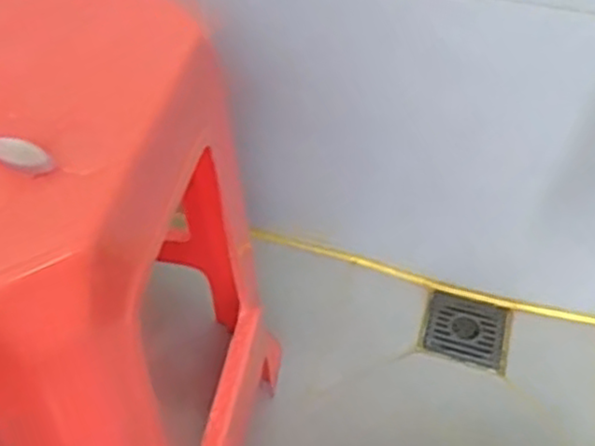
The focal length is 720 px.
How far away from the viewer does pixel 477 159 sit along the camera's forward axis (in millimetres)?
773

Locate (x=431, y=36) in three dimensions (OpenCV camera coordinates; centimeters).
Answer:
(12.9, -18.0, 68.6)

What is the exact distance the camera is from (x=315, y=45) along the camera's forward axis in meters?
0.72

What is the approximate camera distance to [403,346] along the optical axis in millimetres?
839

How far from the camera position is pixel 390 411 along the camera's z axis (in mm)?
794

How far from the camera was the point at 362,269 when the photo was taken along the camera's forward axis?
2.970 feet

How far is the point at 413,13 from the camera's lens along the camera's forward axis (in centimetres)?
67.2

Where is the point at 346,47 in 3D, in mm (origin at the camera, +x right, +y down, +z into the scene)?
(49, -178, 718)

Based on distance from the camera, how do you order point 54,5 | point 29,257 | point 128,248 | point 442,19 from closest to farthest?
point 29,257 < point 128,248 < point 54,5 < point 442,19

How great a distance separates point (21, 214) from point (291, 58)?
0.44m

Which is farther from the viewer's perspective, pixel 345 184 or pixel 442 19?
pixel 345 184

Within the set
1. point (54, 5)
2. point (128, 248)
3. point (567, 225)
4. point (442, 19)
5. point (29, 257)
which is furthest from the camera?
point (567, 225)

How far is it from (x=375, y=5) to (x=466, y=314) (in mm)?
399

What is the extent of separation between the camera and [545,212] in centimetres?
78.3

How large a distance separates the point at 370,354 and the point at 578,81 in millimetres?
370

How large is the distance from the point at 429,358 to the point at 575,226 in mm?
218

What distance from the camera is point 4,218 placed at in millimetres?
335

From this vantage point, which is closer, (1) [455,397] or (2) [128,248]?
(2) [128,248]

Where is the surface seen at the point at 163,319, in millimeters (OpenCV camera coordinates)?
(-146, 105, 803)

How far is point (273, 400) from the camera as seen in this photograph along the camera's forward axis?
0.79 m

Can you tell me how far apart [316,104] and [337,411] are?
32.8cm

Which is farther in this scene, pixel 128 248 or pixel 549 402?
pixel 549 402

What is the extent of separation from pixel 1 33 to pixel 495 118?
1.597 ft
